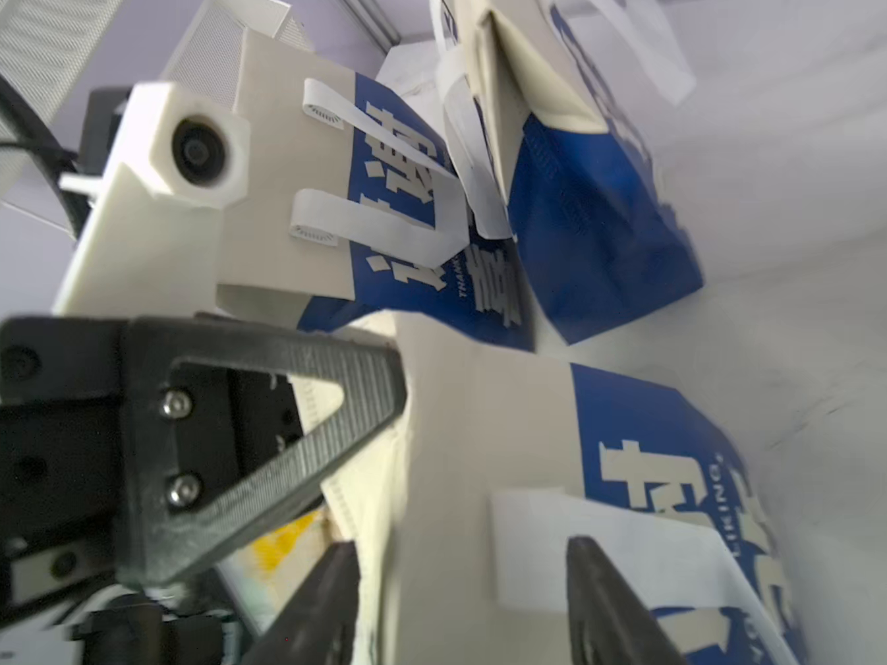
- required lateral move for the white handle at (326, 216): Left.
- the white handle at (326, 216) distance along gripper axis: 8 inches.
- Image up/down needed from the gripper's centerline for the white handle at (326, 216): Up.
